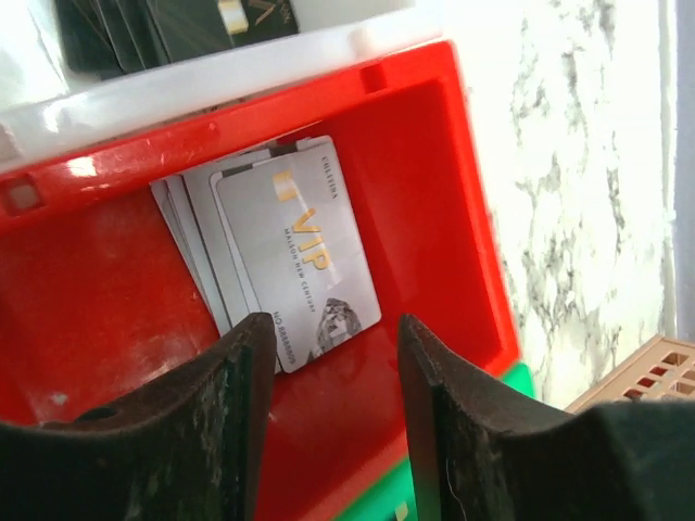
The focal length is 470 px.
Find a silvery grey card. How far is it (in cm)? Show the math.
Pixel: (289, 216)
Endpoints: (271, 160), (328, 349)
Span in pixels = sqrt((328 - 271)**2 + (349 - 160)**2) = 197 px
Real span ~ 8.6 cm
Distance = focal length * real span / span in pixels = 470 * 8.6 / 197 = 20.5 cm
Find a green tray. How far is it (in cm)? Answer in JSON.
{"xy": [397, 499], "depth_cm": 15.4}
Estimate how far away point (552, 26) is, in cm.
29.3
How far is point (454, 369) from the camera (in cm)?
9.6
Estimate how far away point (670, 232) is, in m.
0.414
